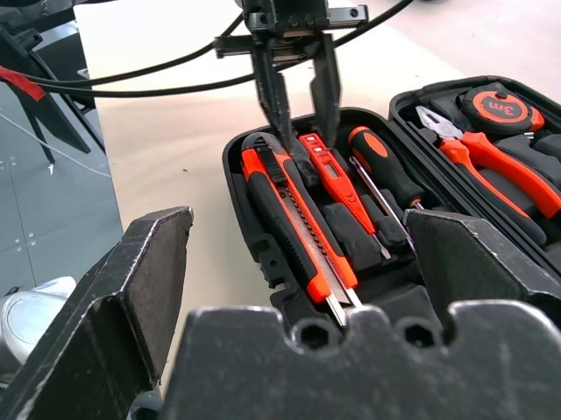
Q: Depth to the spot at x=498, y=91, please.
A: 12.3 inches
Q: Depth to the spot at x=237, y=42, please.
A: 9.0 inches
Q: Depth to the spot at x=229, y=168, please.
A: 10.1 inches
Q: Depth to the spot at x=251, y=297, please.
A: 8.7 inches
